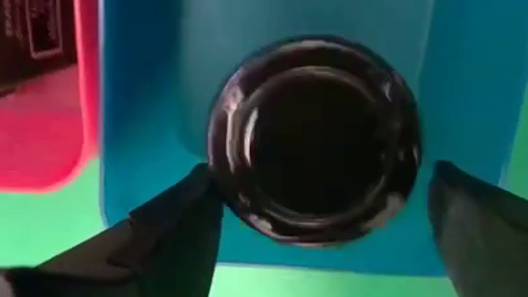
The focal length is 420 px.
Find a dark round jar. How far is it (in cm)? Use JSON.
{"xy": [314, 139], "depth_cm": 8.8}
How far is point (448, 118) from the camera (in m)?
0.17
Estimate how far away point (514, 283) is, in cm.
7.1
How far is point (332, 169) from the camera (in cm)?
8.8
